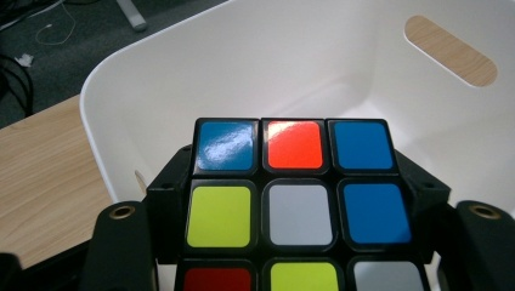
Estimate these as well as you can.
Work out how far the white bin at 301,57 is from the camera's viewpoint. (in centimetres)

Looks like 25.7 cm.

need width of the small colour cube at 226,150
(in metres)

Just about 0.019 m.

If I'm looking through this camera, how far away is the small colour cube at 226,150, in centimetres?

About 8.0 cm from the camera.

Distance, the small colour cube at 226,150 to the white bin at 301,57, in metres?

0.204 m or so.

